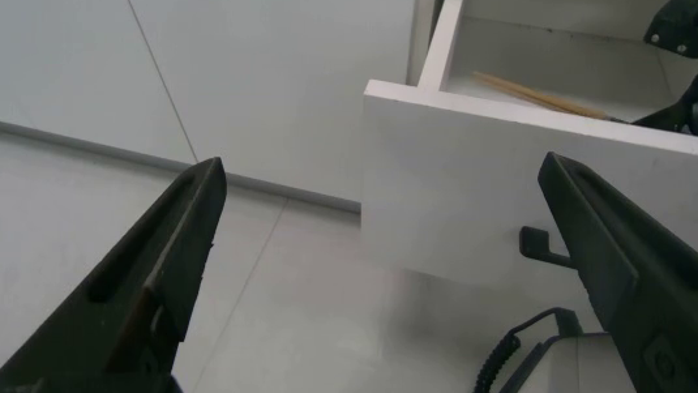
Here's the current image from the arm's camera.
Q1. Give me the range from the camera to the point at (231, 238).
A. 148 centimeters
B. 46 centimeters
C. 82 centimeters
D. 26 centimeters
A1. C

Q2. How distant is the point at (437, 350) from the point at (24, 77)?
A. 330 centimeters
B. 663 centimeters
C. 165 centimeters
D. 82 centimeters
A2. D

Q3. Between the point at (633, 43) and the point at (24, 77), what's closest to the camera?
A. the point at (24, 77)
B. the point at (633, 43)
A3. B

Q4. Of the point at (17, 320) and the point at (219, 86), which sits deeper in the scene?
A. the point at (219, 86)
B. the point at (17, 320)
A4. B

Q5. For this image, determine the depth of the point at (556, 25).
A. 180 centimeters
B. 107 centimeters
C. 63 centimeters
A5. C

